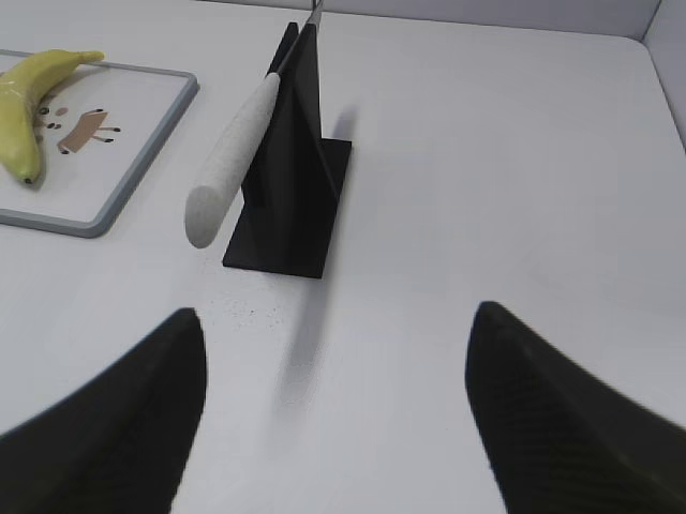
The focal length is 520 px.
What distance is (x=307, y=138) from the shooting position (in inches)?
15.42

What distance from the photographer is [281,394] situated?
0.347m

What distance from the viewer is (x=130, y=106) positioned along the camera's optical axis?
52.4 centimetres

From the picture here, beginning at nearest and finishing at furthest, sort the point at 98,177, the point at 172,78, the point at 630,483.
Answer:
the point at 630,483
the point at 98,177
the point at 172,78

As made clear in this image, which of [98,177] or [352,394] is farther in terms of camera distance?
[98,177]

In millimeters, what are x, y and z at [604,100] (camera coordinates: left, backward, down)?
(-266, -544, -141)

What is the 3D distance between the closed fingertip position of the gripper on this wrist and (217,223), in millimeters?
155

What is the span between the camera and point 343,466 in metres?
0.319

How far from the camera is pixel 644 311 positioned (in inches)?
15.26

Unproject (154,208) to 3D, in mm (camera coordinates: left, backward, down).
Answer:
(162, -450, -25)

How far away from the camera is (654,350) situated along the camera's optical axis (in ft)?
1.205

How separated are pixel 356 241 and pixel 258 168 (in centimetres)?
12.9

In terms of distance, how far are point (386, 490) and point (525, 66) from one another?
465 millimetres

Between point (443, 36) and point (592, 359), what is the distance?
0.412m

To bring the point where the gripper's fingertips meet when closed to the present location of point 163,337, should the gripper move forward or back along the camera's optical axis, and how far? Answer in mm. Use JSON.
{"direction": "back", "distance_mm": 21}

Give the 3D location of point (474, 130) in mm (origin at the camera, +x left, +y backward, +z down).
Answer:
(-126, -515, -105)

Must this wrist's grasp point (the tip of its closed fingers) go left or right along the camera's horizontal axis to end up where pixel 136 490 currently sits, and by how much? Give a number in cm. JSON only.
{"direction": "left", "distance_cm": 3.1}

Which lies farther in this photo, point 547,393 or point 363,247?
point 363,247

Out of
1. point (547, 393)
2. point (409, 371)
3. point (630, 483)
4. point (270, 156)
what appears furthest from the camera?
point (409, 371)

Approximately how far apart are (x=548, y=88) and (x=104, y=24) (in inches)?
20.21

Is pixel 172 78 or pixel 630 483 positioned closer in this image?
pixel 630 483

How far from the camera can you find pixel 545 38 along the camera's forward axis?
61.8 cm

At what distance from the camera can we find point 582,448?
0.071 m

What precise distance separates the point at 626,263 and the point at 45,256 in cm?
45.5

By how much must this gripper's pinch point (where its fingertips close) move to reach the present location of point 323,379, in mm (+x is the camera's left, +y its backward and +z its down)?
(14, -232, 70)

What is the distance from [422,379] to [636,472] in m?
0.301

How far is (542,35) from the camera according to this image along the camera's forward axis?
62.0 cm
